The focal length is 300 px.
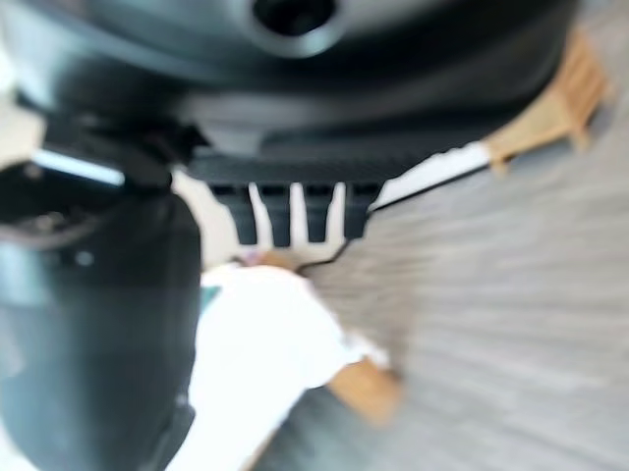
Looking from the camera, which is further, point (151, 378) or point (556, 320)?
point (556, 320)

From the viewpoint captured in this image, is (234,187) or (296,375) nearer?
(234,187)

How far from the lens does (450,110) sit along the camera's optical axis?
0.052 meters

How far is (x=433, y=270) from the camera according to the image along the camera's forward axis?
4.298ft

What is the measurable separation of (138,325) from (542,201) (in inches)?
55.58

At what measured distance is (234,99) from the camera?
0.167 feet

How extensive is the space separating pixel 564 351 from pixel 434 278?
582 millimetres

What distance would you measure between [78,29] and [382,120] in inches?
1.95

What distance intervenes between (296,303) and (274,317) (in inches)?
2.62

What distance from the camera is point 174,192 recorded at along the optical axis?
0.069 metres

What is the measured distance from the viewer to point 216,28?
0.043 metres

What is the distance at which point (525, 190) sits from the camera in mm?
1262

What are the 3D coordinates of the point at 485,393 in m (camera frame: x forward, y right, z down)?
(0.759, 0.438, 0.380)

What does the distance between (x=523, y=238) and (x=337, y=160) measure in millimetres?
1237

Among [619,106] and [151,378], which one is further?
[619,106]

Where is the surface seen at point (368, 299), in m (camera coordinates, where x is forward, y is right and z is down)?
(1.539, 0.282, 0.283)

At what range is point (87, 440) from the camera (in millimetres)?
61

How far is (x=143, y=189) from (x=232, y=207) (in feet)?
0.246

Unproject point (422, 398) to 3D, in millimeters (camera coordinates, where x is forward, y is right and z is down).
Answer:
(877, 320, 454)

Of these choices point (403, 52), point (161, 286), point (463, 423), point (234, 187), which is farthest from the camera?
point (463, 423)

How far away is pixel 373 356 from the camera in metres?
0.910

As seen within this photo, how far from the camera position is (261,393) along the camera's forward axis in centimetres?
74.2

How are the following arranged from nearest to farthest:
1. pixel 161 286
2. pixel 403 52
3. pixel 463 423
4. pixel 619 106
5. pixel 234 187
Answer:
pixel 403 52 → pixel 161 286 → pixel 234 187 → pixel 463 423 → pixel 619 106
